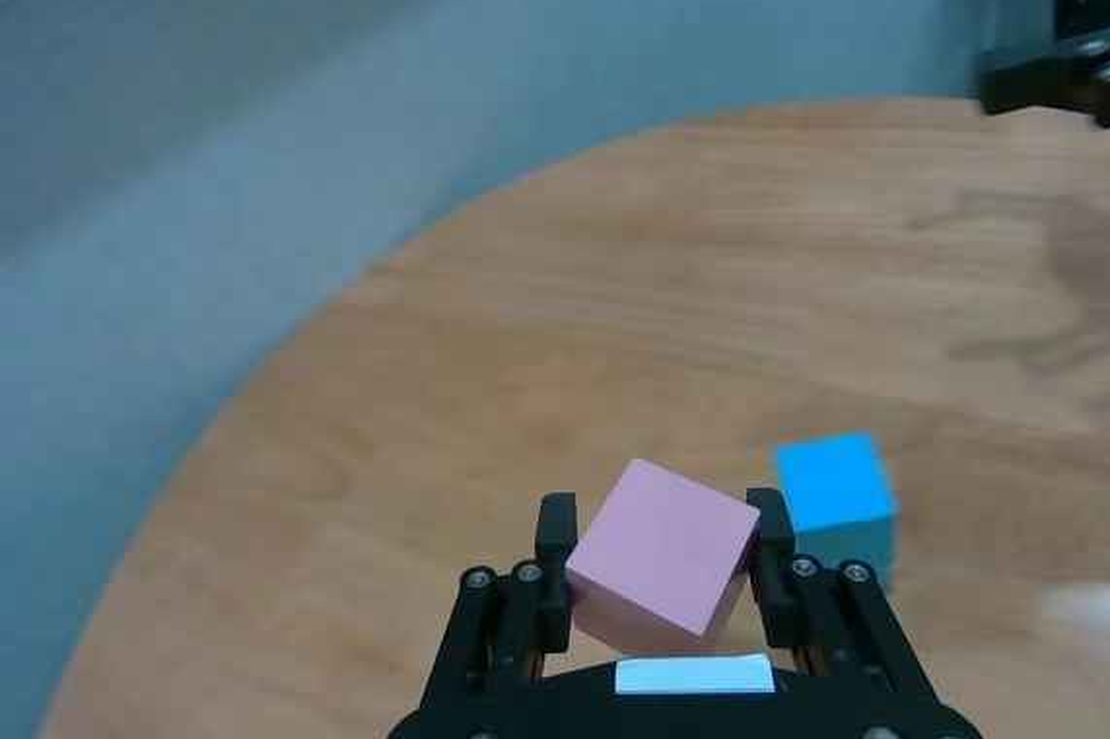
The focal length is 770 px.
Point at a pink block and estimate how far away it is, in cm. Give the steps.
Pixel: (661, 555)
Edge pixels: (617, 650), (700, 485)
Size in the image = √((700 - 617)² + (650 - 485)²) = 185 px
True size ≈ 3.9 cm
Depth = focal length · true size / size in the image = 770 · 3.9 / 185 = 16.2 cm
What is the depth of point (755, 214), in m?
0.422
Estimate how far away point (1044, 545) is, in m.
0.259
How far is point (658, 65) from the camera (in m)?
0.631
